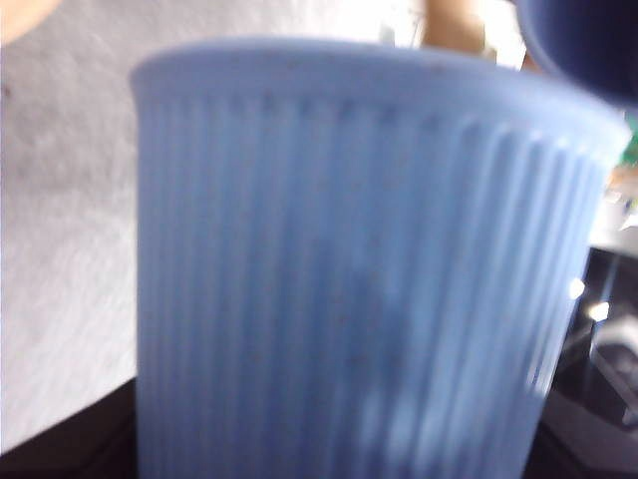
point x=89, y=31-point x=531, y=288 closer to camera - Point x=531, y=288.
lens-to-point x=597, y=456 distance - 7.1 centimetres.
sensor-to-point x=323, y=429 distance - 6.2 centimetres.
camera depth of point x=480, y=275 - 6.0 centimetres.
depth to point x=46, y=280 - 20.3 centimetres.
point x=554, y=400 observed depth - 8.8 centimetres.
